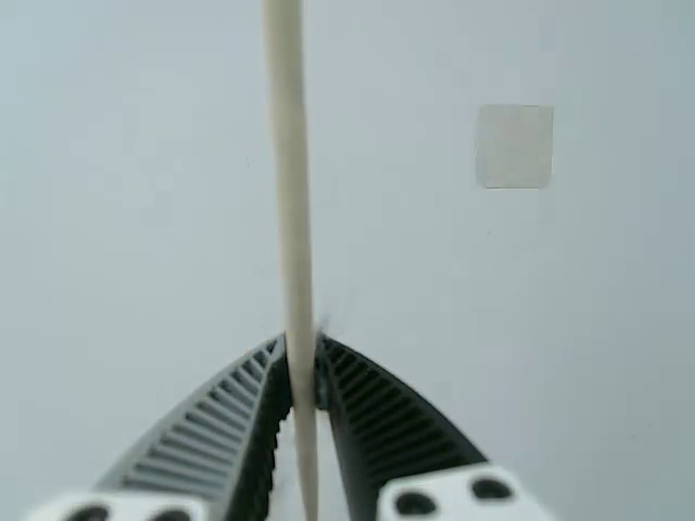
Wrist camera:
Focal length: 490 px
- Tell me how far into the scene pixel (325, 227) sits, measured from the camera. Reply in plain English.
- Roughly 33.9 cm from the viewpoint.
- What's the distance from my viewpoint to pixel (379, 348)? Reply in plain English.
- It's 34.9 cm away.
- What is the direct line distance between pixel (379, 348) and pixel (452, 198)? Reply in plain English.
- My estimate is 11.6 cm.
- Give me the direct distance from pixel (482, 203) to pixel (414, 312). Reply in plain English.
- Straight line: 8.7 cm.
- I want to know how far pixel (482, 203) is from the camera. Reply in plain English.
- I'd estimate 33.4 cm.
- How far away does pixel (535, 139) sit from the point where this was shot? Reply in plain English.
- 34.4 cm, roughly.
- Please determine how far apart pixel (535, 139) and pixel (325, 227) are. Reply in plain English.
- It comes to 15.8 cm.
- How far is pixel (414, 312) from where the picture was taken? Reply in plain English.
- The depth is 34.4 cm.
